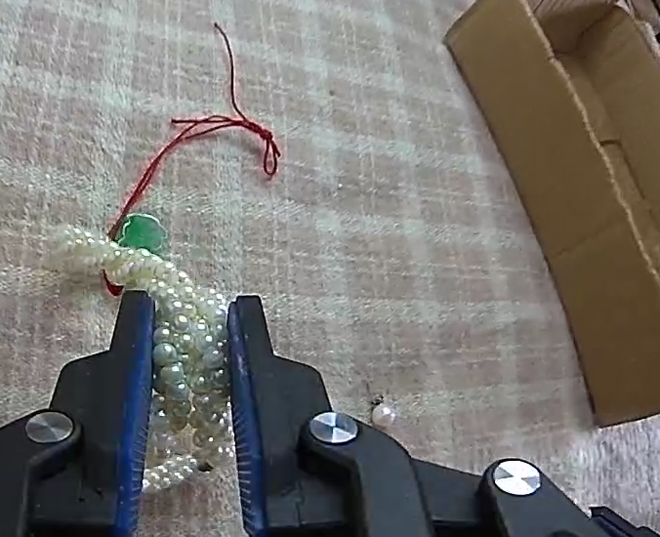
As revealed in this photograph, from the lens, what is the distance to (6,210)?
0.587 ft

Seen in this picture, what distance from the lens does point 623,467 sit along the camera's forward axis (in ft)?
1.019

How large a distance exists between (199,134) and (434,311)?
12.7 cm

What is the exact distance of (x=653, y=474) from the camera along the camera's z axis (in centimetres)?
32.9

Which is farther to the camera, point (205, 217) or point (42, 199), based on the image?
point (205, 217)

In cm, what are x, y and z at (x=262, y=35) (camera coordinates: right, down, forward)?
(-3.0, -10.9, 26.7)

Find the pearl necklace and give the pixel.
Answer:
(185, 373)

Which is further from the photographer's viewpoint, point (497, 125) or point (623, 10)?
point (623, 10)

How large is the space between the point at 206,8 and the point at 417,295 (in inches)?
6.36

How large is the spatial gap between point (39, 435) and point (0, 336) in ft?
0.363

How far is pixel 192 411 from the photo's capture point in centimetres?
11.4

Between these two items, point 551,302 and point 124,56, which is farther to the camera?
point 551,302

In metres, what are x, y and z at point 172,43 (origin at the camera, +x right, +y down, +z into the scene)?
(-0.066, -0.096, 0.238)

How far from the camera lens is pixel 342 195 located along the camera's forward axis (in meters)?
0.258

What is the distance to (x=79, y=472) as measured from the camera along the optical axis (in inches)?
2.89

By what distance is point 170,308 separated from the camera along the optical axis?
12.2 centimetres

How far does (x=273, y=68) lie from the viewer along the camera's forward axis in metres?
0.262
